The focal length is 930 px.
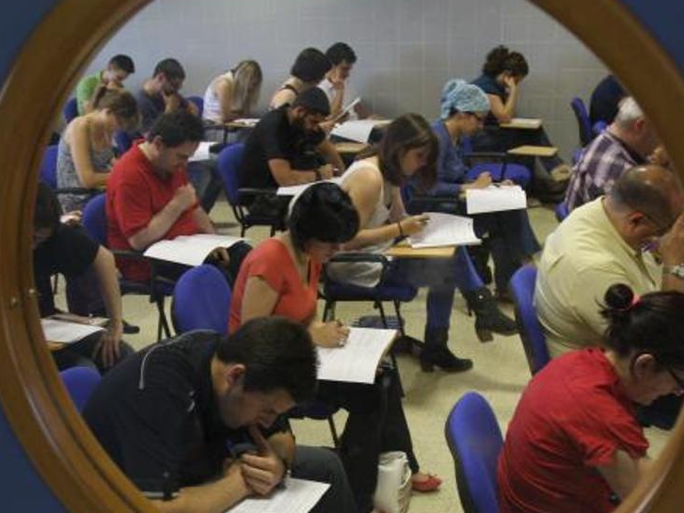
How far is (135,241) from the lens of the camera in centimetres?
360

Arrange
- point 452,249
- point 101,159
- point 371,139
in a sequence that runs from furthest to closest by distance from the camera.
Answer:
1. point 371,139
2. point 101,159
3. point 452,249

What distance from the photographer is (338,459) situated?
2.36 m

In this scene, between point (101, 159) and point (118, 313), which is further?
point (101, 159)

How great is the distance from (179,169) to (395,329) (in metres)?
1.20

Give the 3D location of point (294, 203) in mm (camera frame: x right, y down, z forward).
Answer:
(-151, -164, 2914)

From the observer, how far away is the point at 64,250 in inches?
121

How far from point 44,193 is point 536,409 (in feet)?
5.45

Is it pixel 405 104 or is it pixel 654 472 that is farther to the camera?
pixel 405 104

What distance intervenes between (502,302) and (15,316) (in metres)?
3.66

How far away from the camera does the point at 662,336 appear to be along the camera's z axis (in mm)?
1869

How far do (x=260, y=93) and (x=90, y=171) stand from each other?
2687mm

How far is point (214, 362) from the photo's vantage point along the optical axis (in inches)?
79.3

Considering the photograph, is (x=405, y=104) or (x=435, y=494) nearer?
(x=435, y=494)

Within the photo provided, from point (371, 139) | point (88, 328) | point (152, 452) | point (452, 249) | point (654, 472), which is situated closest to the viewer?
point (654, 472)

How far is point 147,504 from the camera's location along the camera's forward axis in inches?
54.0

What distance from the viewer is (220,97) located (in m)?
6.17

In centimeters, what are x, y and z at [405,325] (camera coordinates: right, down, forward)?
(29, 32, 436)

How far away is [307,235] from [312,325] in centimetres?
28

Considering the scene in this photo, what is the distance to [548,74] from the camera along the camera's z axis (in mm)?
6636

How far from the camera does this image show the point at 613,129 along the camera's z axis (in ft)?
11.2

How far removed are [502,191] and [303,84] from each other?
5.17ft

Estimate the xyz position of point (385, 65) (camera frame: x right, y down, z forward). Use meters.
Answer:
(0.31, -1.38, 6.80)
